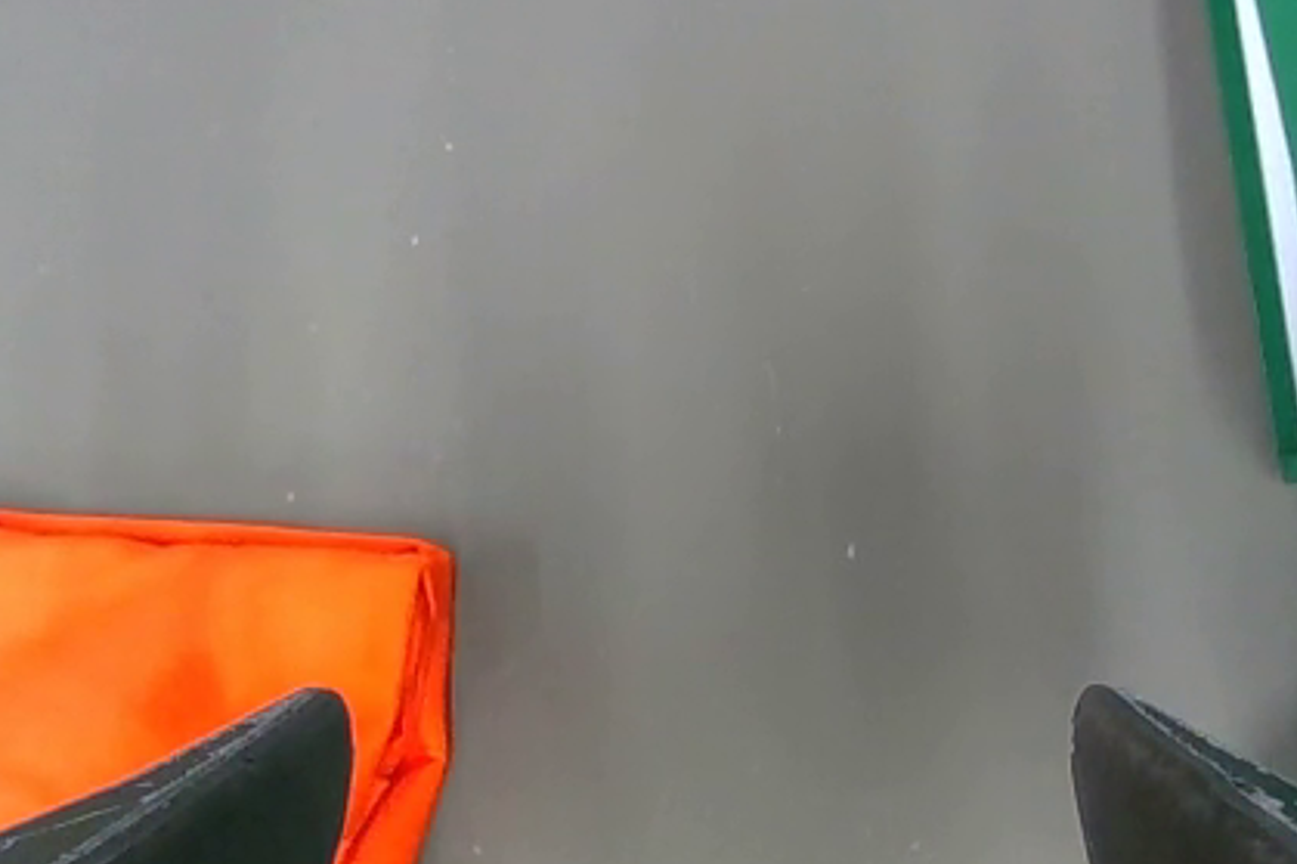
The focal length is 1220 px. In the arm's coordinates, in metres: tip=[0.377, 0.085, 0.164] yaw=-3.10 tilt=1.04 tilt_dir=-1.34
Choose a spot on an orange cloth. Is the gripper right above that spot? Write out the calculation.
Orange cloth: pixel (35, 654)
Where the gripper would land: (909, 716)
Offset right in the image ≈ -0.236 m
Offset up in the image ≈ 0.016 m
Image right, in the arm's axes = (cos(yaw), sin(yaw)) = (cos(-3.10), sin(-3.10)) = (-0.999, -0.042)
Image up, in the arm's axes = (-sin(yaw), cos(yaw)) = (0.042, -0.999)
Move = offset right × image right + offset up × image up = -0.236 × (-0.999, -0.042) + 0.016 × (0.042, -0.999) = (0.236, -0.006) m
Goal = tip + move = (0.377, 0.085) + (0.236, -0.006) = (0.613, 0.079) m
Length of the move = √(0.236² + (-0.006)²) = 0.236 m
Lined up (within 0.02 m)? 0.236 ≥ 0.02, so no
